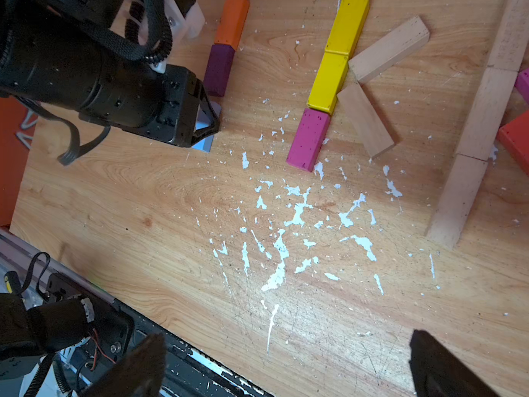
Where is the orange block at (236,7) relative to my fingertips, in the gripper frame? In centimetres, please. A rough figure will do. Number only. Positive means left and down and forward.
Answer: 7, -15, 35
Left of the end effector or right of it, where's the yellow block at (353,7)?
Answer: right
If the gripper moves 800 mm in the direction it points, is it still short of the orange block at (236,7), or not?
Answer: no
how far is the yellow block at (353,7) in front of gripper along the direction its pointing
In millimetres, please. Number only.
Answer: 275
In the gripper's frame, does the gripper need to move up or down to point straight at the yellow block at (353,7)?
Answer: up
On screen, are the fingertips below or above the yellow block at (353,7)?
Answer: below
